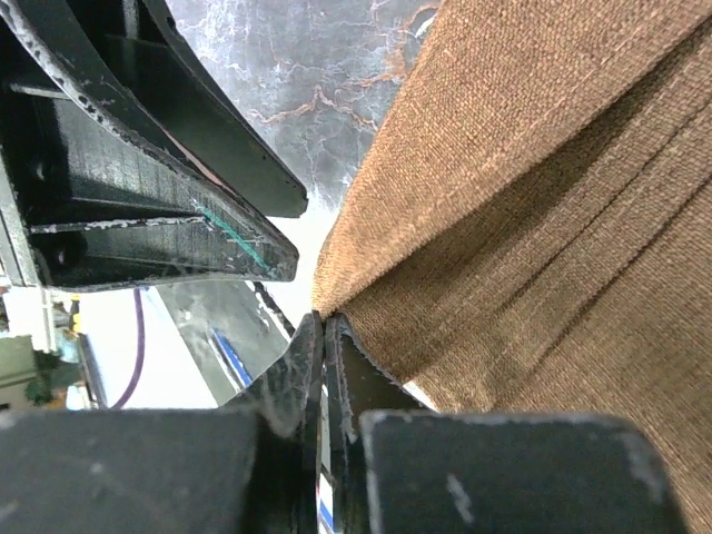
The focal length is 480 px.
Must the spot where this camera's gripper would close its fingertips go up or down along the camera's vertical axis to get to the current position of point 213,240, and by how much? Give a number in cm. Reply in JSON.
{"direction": "up", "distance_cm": 2.6}

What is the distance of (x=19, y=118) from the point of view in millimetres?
119

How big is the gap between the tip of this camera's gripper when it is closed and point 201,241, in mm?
48

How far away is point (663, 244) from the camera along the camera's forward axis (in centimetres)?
11.0

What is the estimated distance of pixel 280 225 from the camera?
0.770ft

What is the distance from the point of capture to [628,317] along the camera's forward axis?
117 millimetres

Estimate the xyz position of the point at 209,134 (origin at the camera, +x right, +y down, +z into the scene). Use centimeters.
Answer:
(-5.4, -4.9, 17.5)

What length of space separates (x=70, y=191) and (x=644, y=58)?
151 mm

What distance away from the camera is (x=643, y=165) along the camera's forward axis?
11.0 cm

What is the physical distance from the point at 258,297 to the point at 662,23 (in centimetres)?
21.7

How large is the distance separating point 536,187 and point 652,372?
51mm

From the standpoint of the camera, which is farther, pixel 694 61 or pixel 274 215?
pixel 274 215

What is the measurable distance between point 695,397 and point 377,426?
0.353 ft

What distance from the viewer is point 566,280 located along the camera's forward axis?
0.126m

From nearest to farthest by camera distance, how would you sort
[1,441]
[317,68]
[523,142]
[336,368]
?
[1,441] < [336,368] < [523,142] < [317,68]

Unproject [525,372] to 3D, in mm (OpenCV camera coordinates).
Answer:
(49, 30, 141)

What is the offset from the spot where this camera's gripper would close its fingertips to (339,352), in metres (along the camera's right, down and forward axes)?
(0.006, 0.002, -0.041)

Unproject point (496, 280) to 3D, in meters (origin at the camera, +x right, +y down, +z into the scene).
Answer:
(0.039, 0.004, 0.137)

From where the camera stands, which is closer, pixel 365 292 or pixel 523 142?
pixel 523 142

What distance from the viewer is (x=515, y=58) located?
117mm

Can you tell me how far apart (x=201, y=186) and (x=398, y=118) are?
60 millimetres

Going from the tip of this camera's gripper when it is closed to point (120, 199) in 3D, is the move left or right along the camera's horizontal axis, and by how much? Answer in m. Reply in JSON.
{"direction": "left", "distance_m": 0.062}

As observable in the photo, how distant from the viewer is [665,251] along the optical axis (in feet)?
0.360

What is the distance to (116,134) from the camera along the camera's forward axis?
0.122 meters

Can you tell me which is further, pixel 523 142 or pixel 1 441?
pixel 523 142

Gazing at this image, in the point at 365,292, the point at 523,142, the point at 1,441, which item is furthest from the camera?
the point at 365,292

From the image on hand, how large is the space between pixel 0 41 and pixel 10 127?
2.0 centimetres
